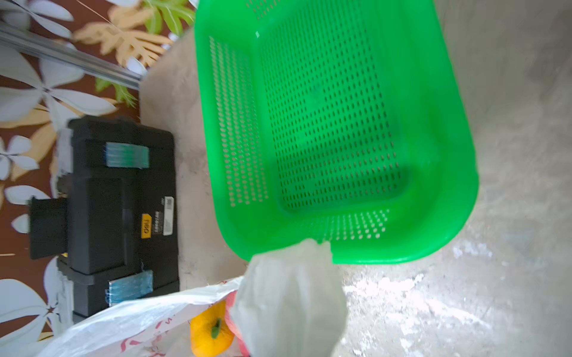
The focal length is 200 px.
Prompt: Tell me how far into the scene the surface at 388,85 sits, measured from the camera.
A. 0.129 m
B. 0.239 m
C. 0.443 m
Response: B

Prompt: What's the camera depth reading for the surface at 424,288?
A. 0.072 m
B. 0.222 m
C. 0.126 m
D. 0.390 m
Response: B

Prompt: Estimate how far from the lens the surface at 370,123 is.
A. 0.159 m
B. 0.252 m
Response: B

Prompt: Depth to the surface at 46,283, please.
A. 0.465 m
B. 1.970 m
C. 0.958 m
Response: A

Prompt: Would the surface at 518,71 be farther from the viewpoint than the surface at 153,206?
A. Yes
B. No
Response: B

Prompt: What's the spatial distance between the surface at 370,123 and the surface at 518,71?
A. 0.131 m
B. 0.073 m
C. 0.041 m
D. 0.233 m
Response: A

Prompt: what is distance of the surface at 352,279 to the camera
A. 0.149 m
B. 0.473 m
C. 0.265 m
Response: C

Prompt: Could you work out the distance between the surface at 424,288 and the surface at 153,206?
A. 0.295 m
B. 0.518 m
Response: B

